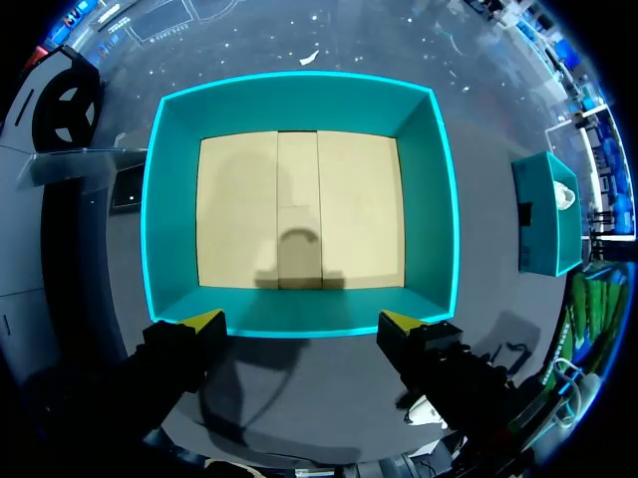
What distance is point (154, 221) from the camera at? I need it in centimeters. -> 21.0 cm
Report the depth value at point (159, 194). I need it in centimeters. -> 21.8 cm
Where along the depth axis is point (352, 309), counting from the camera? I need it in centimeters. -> 25.1 cm
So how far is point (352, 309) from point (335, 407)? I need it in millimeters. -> 289 mm
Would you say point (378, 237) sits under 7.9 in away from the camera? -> Nope
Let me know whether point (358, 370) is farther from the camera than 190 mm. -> Yep
